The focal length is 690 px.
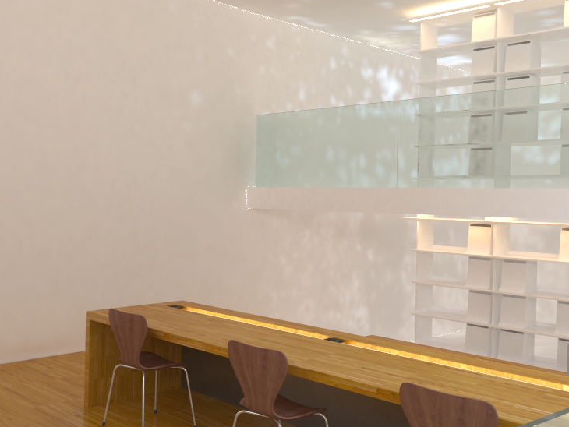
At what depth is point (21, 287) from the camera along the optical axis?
5.58 metres

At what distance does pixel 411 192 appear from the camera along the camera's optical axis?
5801mm

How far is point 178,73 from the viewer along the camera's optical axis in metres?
6.60

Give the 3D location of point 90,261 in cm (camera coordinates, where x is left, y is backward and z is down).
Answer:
(168, -601, 42)

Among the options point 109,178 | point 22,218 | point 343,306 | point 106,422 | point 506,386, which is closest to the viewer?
point 506,386

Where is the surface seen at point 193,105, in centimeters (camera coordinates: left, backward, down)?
(89, -674, -106)

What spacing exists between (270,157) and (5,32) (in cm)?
283

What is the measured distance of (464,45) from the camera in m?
6.77

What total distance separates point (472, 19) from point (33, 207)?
15.2 ft

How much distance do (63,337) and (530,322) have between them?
4.23m

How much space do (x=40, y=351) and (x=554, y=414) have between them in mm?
4724

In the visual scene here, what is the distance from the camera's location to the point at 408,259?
30.7 ft

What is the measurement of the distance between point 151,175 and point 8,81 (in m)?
1.53

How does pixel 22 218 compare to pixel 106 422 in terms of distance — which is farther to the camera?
pixel 22 218

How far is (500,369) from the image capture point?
311 centimetres

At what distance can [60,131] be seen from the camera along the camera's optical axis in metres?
5.77

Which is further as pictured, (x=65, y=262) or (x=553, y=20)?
(x=553, y=20)

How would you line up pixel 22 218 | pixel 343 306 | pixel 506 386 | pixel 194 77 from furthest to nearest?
1. pixel 343 306
2. pixel 194 77
3. pixel 22 218
4. pixel 506 386

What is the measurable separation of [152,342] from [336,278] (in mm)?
3895

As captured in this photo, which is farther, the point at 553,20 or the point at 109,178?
the point at 553,20

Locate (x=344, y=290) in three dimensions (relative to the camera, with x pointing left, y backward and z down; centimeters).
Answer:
(-74, -845, 93)

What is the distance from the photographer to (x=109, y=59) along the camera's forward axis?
6.07 metres

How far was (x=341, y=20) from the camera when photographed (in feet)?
24.6
